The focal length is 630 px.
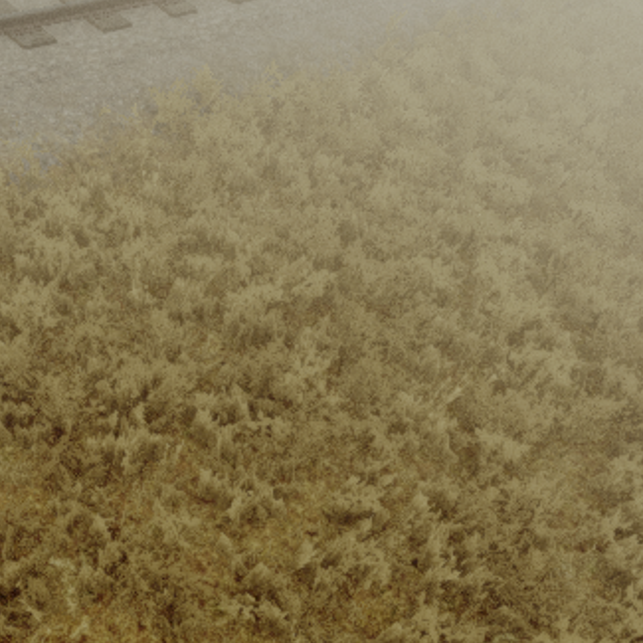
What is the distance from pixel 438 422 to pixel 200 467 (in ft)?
7.21

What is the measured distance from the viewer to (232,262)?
726 cm

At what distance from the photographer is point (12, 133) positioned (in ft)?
23.2

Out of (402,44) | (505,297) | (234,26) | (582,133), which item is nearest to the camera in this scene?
(505,297)

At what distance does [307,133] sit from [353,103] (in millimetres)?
1335

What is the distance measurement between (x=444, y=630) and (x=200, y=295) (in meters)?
3.63

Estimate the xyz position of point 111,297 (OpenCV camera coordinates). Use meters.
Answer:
(-2.20, -0.25, 6.37)

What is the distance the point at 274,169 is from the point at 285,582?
19.2 feet

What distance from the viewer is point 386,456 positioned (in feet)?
19.0

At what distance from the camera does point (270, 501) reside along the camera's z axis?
497 cm

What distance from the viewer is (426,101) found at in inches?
403

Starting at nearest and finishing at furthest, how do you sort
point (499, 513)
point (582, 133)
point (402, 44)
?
point (499, 513) → point (582, 133) → point (402, 44)

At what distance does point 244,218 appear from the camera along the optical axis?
766 centimetres

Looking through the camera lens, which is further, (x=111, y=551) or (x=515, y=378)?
(x=515, y=378)

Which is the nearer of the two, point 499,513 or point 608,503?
point 499,513

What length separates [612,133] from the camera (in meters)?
10.5

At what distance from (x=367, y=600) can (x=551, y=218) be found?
21.1 feet

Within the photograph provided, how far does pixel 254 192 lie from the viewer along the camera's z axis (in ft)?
27.1

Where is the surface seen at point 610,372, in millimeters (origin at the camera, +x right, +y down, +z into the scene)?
(2716, 554, 6828)

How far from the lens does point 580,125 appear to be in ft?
38.3

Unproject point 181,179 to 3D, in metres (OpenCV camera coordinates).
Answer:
(-1.70, -1.65, 7.49)

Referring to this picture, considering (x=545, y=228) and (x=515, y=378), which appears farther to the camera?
(x=545, y=228)

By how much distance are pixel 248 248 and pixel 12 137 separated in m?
3.09
